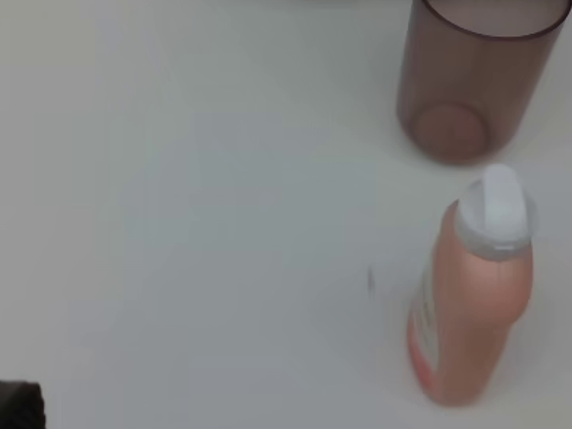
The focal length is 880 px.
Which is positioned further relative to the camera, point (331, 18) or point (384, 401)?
point (331, 18)

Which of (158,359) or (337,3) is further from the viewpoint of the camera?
(337,3)

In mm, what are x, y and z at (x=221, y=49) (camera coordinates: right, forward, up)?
(-37, 504, 94)

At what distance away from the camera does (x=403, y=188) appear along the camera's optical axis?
457 mm

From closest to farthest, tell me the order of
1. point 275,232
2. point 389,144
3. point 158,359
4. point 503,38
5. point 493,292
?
point 493,292 → point 503,38 → point 158,359 → point 275,232 → point 389,144

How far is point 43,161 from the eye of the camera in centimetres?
45.7

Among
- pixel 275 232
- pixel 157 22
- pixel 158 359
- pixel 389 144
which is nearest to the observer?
pixel 158 359

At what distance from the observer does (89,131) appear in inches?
18.45

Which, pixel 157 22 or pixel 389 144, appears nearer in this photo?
pixel 389 144

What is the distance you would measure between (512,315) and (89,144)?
248mm

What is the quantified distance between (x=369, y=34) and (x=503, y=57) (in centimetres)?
14.4

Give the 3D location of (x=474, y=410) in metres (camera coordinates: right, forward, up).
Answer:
(0.083, 0.394, -0.086)

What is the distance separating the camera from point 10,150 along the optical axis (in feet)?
1.51

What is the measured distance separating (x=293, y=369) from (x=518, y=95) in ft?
0.54

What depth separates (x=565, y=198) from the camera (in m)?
0.46

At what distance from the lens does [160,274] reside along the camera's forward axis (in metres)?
0.42

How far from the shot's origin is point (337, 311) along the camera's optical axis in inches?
16.44

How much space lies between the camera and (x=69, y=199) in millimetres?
445

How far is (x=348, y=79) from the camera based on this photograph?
1.625ft

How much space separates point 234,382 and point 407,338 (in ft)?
0.26

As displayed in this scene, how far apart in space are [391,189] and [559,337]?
109 mm

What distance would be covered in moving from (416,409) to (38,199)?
0.21 meters

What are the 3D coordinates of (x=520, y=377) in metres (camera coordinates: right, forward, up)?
(0.106, 0.404, -0.073)
